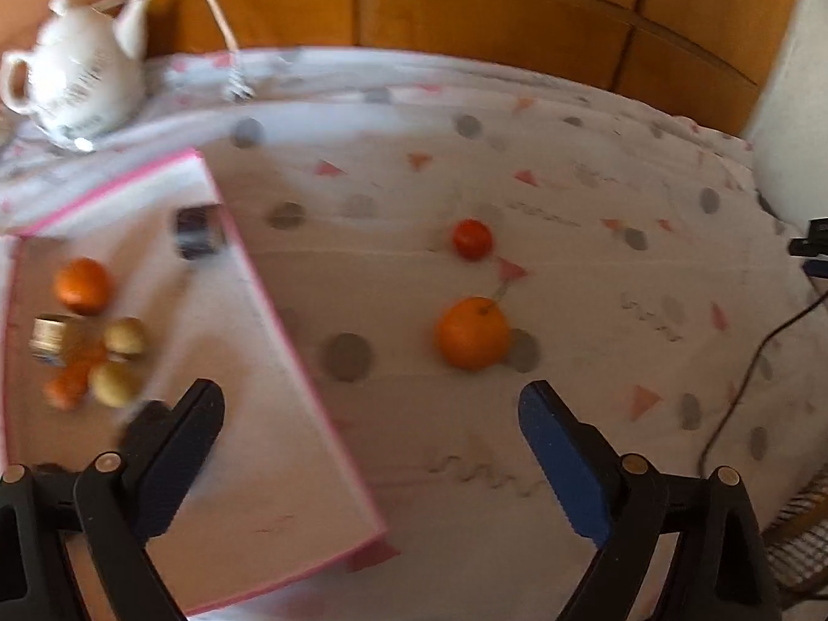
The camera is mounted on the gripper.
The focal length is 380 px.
[INFO] camera-nearest of the gold block at 49,334 and the white teapot at 77,90: the gold block
[INFO] width of the small red fruit at 473,238 in scene: 30 mm
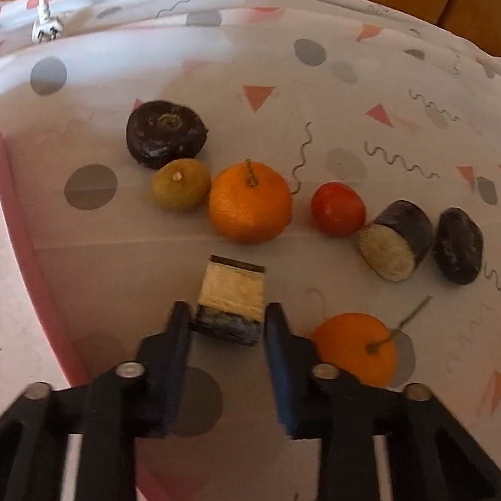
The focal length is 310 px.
[INFO] camera-nearest of the cut vegetable chunk at 229,305 and the yellowish fruit at 181,184: the cut vegetable chunk
